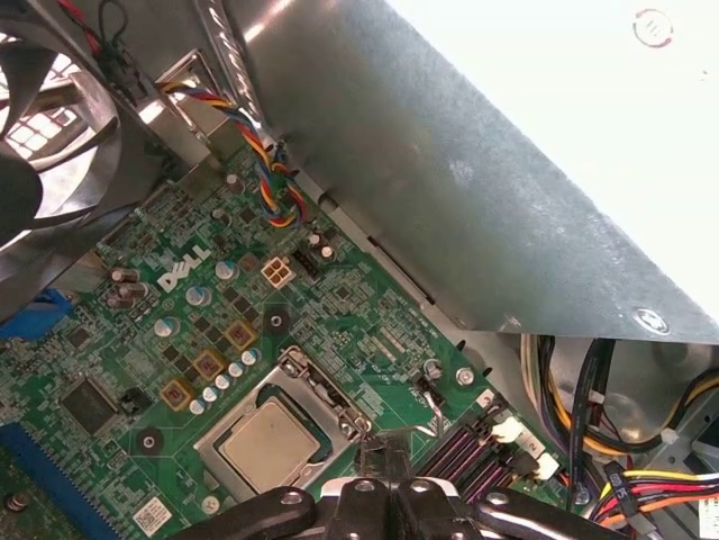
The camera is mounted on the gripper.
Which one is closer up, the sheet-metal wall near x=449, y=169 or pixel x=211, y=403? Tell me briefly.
The sheet-metal wall near x=449, y=169, it seems.
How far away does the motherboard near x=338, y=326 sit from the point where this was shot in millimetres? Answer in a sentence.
It's about 202 mm away.
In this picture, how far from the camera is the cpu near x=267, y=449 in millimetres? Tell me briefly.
189 mm.
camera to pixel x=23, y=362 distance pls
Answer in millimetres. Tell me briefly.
Somewhere near 195 mm.
